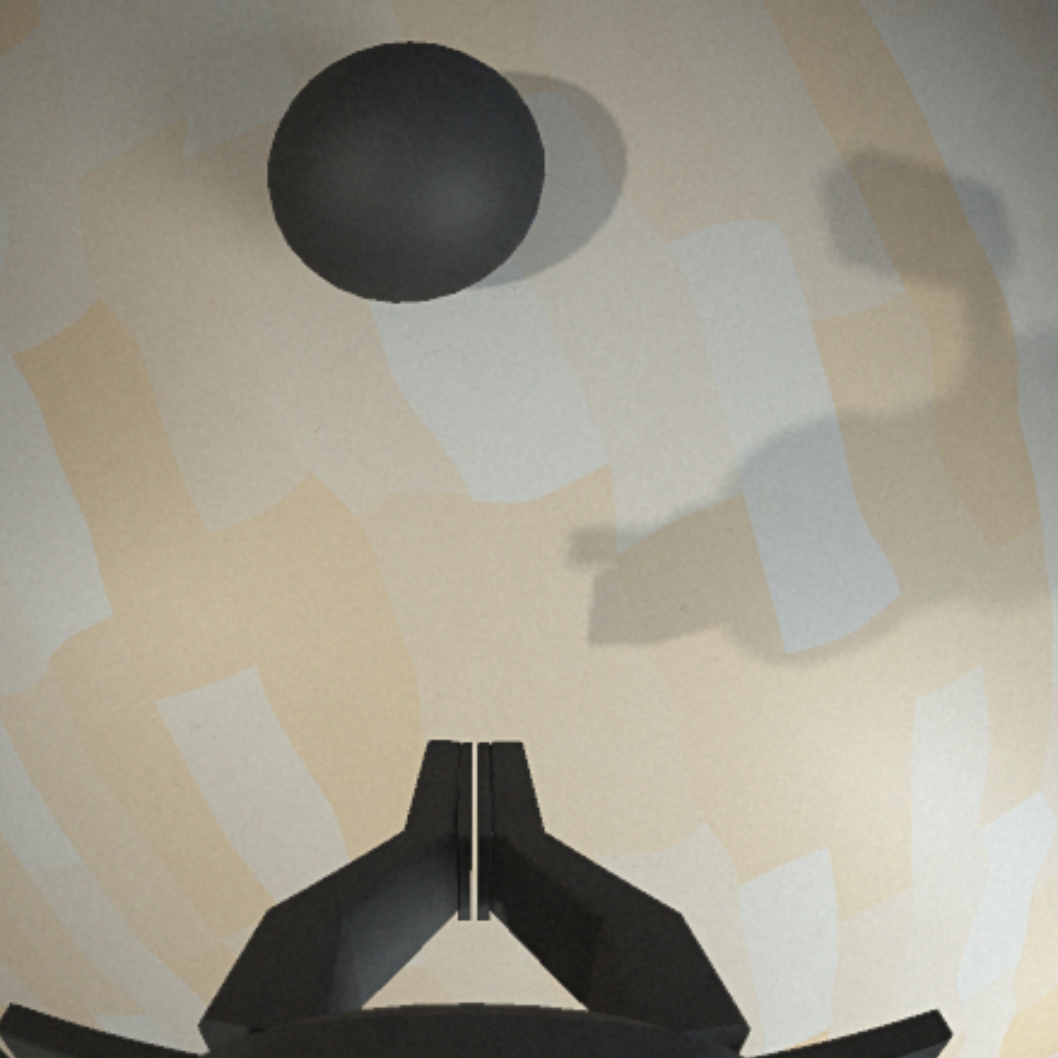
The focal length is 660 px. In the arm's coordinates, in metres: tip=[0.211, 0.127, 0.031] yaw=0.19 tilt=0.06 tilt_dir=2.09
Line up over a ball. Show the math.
Ball: pixel (406, 172)
Where the gripper would land: (480, 667)
Gap right in the image ≈ -0.016 m
Gap up in the image ≈ 0.123 m
Image right, in the arm's axes = (cos(yaw), sin(yaw)) = (cos(0.19), sin(0.19)) = (0.982, 0.189)
Image up, in the arm's axes = (-sin(yaw), cos(yaw)) = (-0.189, 0.982)
Move = gap right × image right + gap up × image up = -0.016 × (0.982, 0.189) + 0.123 × (-0.189, 0.982) = (-0.039, 0.118) m
Target = tip + move = (0.211, 0.127) + (-0.039, 0.118) = (0.172, 0.245) m
Length of the move = √((-0.039)² + 0.118²) = 0.124 m
Lined up before the move (within 0.02 m)? 0.124 ≥ 0.02, so no
